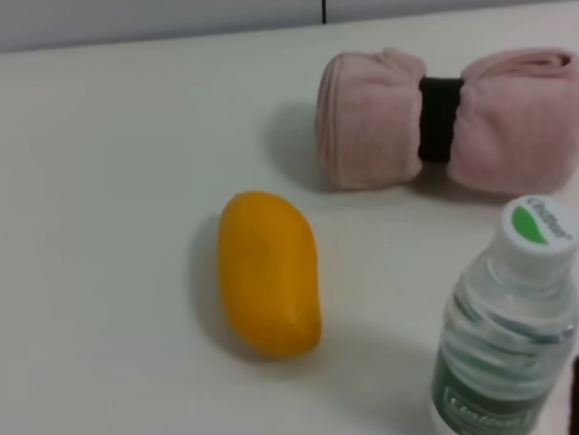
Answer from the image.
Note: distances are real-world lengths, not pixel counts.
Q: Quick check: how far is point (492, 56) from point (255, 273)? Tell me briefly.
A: About 0.23 meters.
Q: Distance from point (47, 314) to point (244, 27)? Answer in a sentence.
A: I get 0.36 meters.
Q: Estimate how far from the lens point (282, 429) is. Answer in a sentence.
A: I'd say 0.46 meters.
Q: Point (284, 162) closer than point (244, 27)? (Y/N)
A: Y
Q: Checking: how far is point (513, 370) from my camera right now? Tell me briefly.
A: Somewhere near 0.35 meters.
